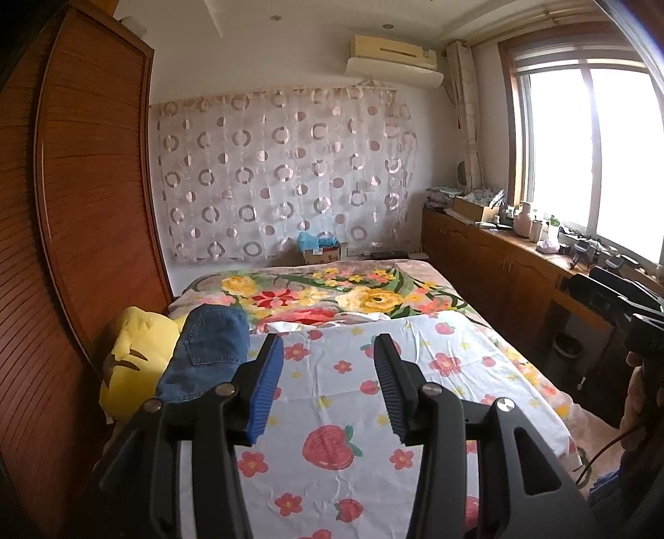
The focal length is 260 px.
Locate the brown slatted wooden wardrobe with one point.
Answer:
(83, 216)

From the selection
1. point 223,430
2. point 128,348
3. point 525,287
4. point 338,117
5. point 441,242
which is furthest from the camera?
point 441,242

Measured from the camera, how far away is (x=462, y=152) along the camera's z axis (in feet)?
6.489

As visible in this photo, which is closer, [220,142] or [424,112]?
[220,142]

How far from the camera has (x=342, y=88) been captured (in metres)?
1.690

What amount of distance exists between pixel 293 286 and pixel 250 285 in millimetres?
239

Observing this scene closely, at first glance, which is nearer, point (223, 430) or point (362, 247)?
point (223, 430)

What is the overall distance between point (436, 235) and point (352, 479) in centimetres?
214.9

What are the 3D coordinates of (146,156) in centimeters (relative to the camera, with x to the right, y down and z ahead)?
(-88.9, -58.2, 90.2)

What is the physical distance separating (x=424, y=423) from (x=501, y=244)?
1.682m

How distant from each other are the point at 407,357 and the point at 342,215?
181.2 centimetres

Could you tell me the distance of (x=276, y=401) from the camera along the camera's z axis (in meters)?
0.379

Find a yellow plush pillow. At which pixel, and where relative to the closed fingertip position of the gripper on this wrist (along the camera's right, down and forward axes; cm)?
[131, 357], offset (-52.7, 18.2, 37.1)

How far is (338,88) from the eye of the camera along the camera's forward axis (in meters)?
1.687

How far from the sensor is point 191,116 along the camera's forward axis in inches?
61.09

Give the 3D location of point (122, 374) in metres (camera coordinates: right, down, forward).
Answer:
(-0.511, 0.244, 0.439)

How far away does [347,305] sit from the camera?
3.869 feet

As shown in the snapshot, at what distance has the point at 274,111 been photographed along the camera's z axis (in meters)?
1.690

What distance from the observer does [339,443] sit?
306 mm
